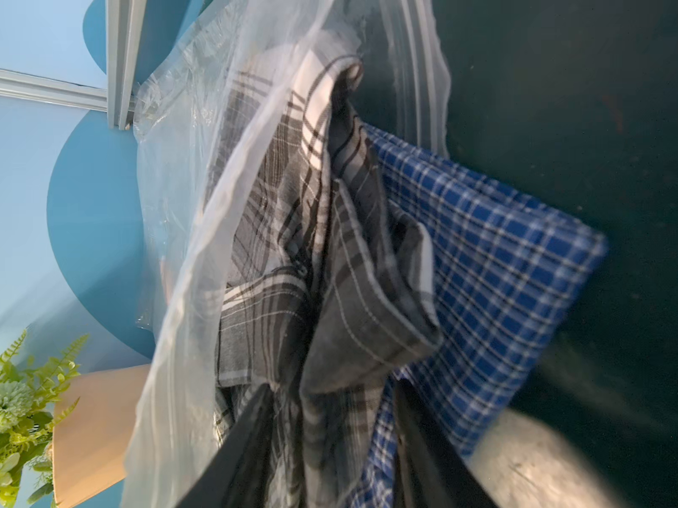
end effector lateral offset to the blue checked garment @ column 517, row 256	right: 0.047m
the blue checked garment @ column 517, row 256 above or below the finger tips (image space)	above
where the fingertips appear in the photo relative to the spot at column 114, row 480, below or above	above
